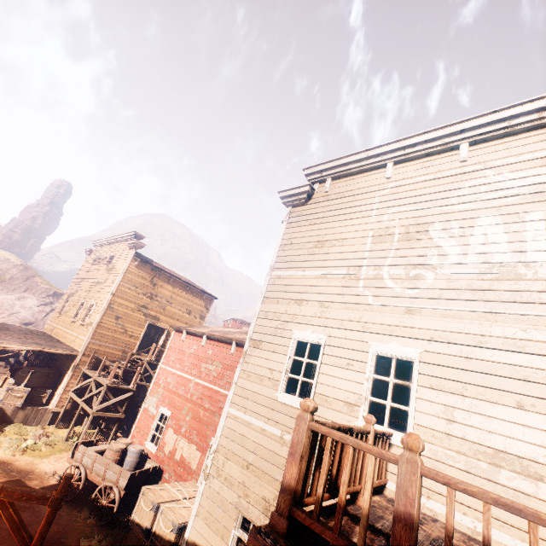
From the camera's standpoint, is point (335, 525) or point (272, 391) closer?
point (335, 525)

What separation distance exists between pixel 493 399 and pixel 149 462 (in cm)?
1241

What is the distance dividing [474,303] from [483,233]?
151cm

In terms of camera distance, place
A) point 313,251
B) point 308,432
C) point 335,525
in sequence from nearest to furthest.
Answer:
point 335,525
point 308,432
point 313,251

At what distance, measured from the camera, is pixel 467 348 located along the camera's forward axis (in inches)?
189

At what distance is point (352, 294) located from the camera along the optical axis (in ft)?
21.6

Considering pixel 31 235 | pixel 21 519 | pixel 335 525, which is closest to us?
pixel 335 525

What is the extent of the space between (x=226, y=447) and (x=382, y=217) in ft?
23.0

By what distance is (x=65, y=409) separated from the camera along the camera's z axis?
52.4ft

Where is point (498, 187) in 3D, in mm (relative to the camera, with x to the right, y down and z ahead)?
(4730, -1797, 5723)

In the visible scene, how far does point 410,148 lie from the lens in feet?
24.0

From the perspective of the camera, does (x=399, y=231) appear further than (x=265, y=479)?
Yes

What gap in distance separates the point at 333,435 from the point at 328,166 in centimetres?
807

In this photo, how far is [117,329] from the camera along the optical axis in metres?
18.4

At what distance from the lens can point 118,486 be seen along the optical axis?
9.73m

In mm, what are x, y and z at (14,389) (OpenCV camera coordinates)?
(-13782, 6198, 14531)

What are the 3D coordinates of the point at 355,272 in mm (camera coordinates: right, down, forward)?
(2053, -11, 6809)

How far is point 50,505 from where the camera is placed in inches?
193

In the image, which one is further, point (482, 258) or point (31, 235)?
point (31, 235)

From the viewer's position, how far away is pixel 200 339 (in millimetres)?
13766

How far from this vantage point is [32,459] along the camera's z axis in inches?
468

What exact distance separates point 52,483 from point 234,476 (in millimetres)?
9567

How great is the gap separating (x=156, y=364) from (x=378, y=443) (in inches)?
684
